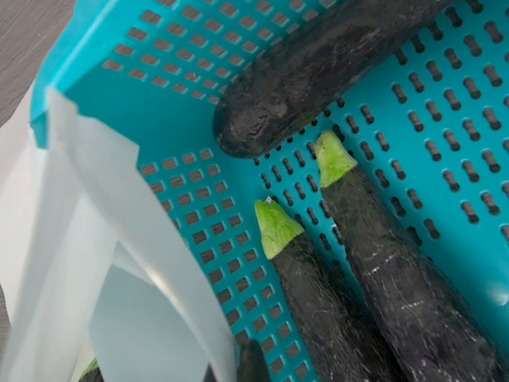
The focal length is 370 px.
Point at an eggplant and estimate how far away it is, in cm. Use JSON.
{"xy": [306, 71], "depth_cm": 17.5}
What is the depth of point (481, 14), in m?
0.17
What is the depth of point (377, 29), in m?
0.16
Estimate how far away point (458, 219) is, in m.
0.18
